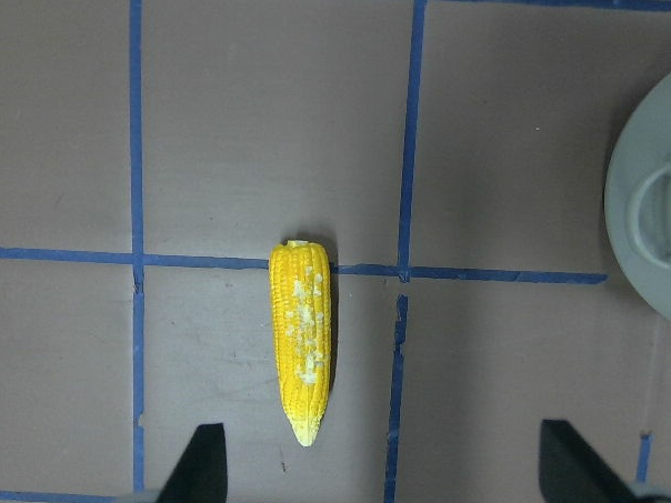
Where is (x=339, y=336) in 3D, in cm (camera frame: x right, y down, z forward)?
(0.4, 7.8, 47.1)

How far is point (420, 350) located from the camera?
1.549 feet

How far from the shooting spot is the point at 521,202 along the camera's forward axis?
1.483 ft

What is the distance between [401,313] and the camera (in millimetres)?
467

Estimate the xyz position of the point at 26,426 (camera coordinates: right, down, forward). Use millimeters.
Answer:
(-291, 165, 485)

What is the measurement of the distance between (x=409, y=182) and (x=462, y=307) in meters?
0.12

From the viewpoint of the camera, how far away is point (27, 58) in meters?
0.44

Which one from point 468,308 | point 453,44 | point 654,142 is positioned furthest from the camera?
point 468,308

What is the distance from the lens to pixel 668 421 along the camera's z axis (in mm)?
481

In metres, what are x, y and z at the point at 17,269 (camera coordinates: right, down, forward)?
(-0.286, 0.016, 0.463)

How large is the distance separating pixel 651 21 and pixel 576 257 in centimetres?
20.7

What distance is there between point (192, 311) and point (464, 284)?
0.811ft

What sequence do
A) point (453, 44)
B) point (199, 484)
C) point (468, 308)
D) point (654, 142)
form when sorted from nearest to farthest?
point (199, 484)
point (654, 142)
point (453, 44)
point (468, 308)

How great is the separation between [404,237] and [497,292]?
0.10m

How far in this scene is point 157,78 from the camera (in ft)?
1.44

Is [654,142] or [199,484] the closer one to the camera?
[199,484]

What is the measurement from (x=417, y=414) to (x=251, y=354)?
0.537 ft

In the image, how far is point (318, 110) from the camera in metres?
0.44

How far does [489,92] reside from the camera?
1.439 ft

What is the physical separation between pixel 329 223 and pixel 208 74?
0.536 ft

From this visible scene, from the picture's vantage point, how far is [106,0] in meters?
0.43

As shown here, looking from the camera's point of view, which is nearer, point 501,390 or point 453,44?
point 453,44

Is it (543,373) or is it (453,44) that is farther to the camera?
(543,373)
